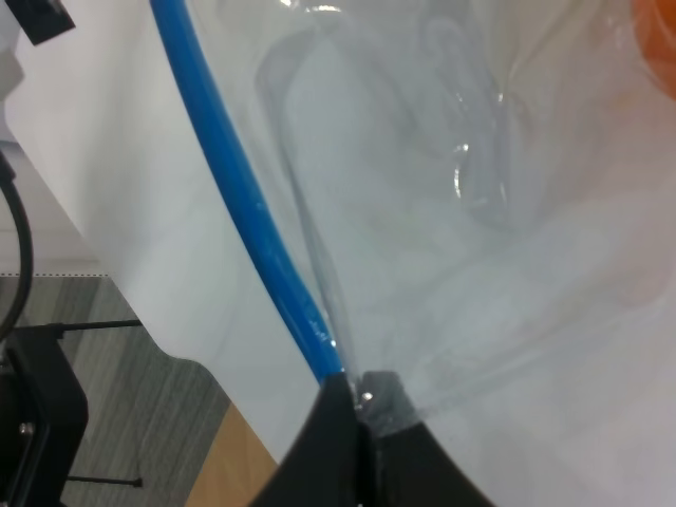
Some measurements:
**Question:** Which has more distance from the camera: pixel <356, 457> or pixel <627, 86>?
**Answer:** pixel <627, 86>

**Question:** Please report the distance between the lens and pixel <112, 117>. I need it in inches.
**Answer:** 19.0 inches

**Question:** From the camera's point of view, which is nearer: pixel <604, 338> or pixel <290, 171>?
**Answer:** pixel <604, 338>

